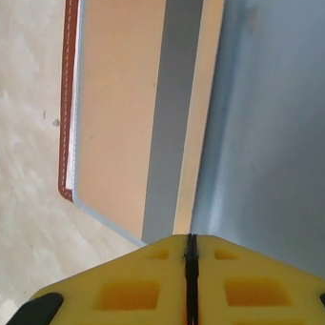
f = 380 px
* **the tan-yellow card at [120, 99] sideways correction (centimetres):** left by 2.4
* **the tan-yellow card at [120, 99] ahead of fingertips along the tool axis (centimetres):** 4.6
